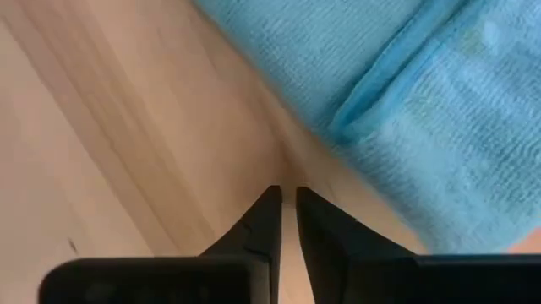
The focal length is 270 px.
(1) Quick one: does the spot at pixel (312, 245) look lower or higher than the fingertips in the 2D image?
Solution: lower
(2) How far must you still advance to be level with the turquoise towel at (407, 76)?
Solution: about 0.01 m
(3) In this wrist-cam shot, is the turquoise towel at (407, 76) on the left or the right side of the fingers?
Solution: right
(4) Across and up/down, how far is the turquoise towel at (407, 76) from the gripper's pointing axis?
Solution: right by 0.04 m, up by 0.05 m
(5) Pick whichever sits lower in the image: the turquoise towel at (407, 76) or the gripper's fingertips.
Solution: the gripper's fingertips
